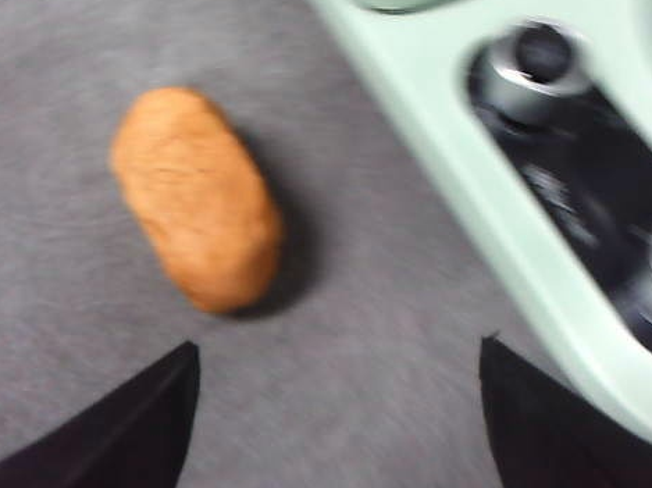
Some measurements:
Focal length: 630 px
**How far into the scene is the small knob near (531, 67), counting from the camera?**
8.5 in or so.

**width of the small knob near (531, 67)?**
Roughly 1.4 in.

